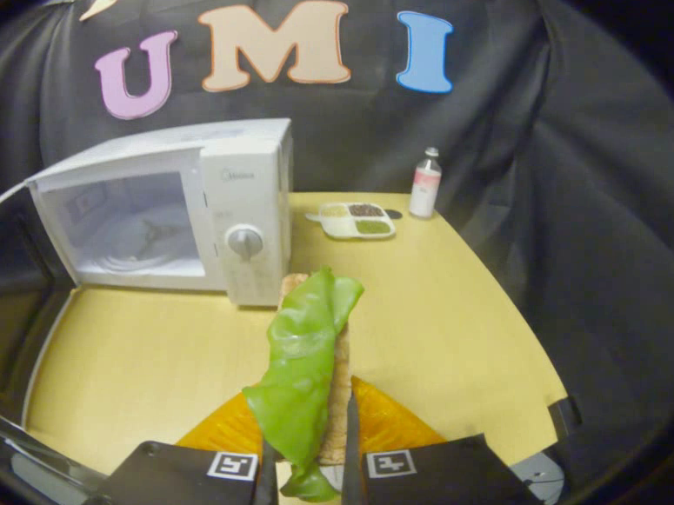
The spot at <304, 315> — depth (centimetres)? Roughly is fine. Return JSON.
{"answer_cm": 11}

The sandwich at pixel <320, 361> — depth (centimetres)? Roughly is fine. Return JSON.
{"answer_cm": 10}

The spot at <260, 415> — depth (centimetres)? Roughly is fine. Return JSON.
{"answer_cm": 8}

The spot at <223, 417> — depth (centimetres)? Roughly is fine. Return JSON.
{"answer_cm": 9}

